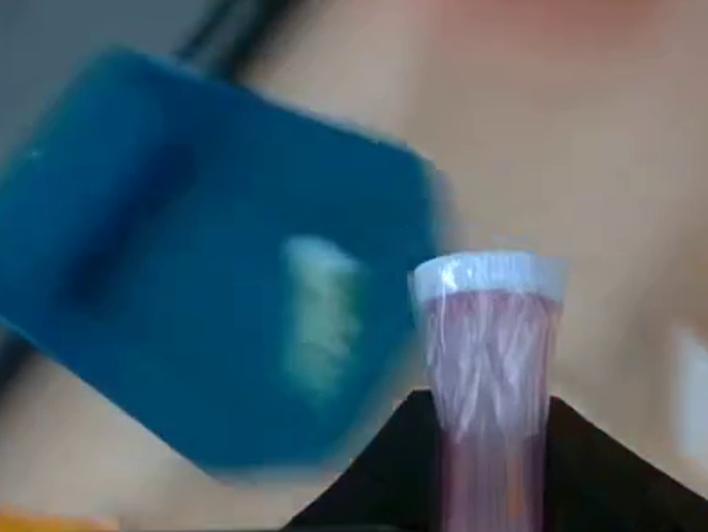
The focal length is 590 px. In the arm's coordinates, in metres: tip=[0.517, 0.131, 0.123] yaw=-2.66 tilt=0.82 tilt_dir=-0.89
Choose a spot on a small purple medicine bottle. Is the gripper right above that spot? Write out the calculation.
Small purple medicine bottle: pixel (490, 430)
Going straight down, the gripper lands at: (495, 428)
Gap right in the image ≈ 0.002 m
Gap up in the image ≈ -0.005 m
Image right, in the arm's axes = (cos(yaw), sin(yaw)) = (cos(-2.66), sin(-2.66)) = (-0.886, -0.463)
Image up, in the arm's axes = (-sin(yaw), cos(yaw)) = (0.463, -0.886)
Move = gap right × image right + gap up × image up = 0.002 × (-0.886, -0.463) + (-0.005) × (0.463, -0.886) = (-0.004, 0.004) m
Goal = tip + move = (0.517, 0.131) + (-0.004, 0.004) = (0.513, 0.135) m
Length of the move = √((-0.004)² + 0.004²) = 0.006 m
Lined up (within 0.02 m)? 0.006 < 0.02, so yes
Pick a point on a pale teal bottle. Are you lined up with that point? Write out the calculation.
Pale teal bottle: pixel (319, 321)
Going straight down, the gripper lands at: (495, 428)
Gap right in the image ≈ -0.089 m
Gap up in the image ≈ 0.085 m
Image right, in the arm's axes = (cos(yaw), sin(yaw)) = (cos(-2.66), sin(-2.66)) = (-0.886, -0.463)
Image up, in the arm's axes = (-sin(yaw), cos(yaw)) = (0.463, -0.886)
Move = gap right × image right + gap up × image up = -0.089 × (-0.886, -0.463) + 0.085 × (0.463, -0.886) = (0.118, -0.034) m
Goal = tip + move = (0.517, 0.131) + (0.118, -0.034) = (0.635, 0.097) m
Length of the move = √(0.118² + (-0.034)²) = 0.123 m
Lined up (within 0.02 m)? 0.123 ≥ 0.02, so no
